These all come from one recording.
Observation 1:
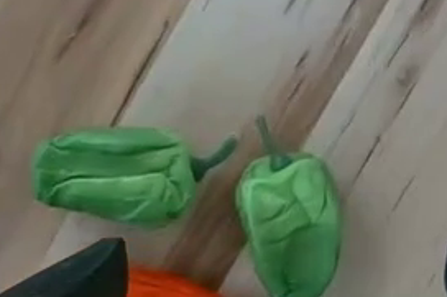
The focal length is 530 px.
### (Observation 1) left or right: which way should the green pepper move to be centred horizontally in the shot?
right

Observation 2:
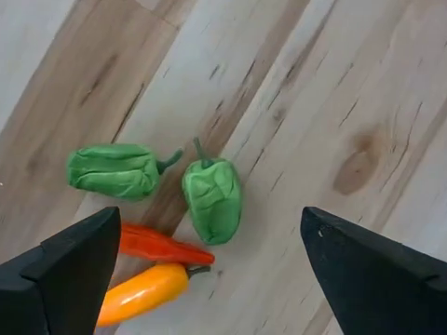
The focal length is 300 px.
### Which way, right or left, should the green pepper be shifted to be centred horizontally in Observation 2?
right

